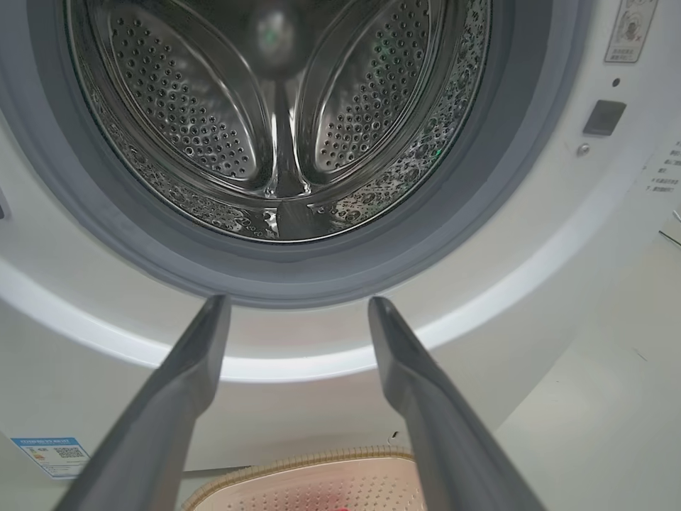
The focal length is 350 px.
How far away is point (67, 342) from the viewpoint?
9.60 inches

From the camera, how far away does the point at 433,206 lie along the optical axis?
0.27m

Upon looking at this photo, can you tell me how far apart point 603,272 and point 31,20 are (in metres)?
0.41

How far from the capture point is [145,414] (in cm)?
6.0

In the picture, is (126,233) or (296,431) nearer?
(126,233)

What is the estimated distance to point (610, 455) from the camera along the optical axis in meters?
0.54

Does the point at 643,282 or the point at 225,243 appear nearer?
the point at 225,243

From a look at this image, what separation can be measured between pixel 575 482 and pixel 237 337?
20.20 inches

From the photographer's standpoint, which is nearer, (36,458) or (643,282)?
(36,458)

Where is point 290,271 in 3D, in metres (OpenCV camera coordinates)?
(-0.040, 0.014, 0.278)

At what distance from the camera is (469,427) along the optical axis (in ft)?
0.21

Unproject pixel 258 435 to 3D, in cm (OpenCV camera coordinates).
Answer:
(-8.8, 19.6, 37.1)

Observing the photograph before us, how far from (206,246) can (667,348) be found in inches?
36.78

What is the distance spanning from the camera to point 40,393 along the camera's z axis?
27.8cm

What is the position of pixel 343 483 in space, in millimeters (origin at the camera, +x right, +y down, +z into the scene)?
(3, 237, 363)

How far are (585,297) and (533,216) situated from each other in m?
0.10

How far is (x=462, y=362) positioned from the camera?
34.3 cm

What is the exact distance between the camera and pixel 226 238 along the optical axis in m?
0.28

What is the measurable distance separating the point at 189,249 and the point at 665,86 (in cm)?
32.3

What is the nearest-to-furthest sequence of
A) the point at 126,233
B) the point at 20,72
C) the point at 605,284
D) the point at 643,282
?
the point at 20,72 → the point at 126,233 → the point at 605,284 → the point at 643,282

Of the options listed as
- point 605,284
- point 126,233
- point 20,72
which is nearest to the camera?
point 20,72

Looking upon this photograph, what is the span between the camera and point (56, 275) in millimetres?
226

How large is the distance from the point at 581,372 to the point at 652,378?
140mm
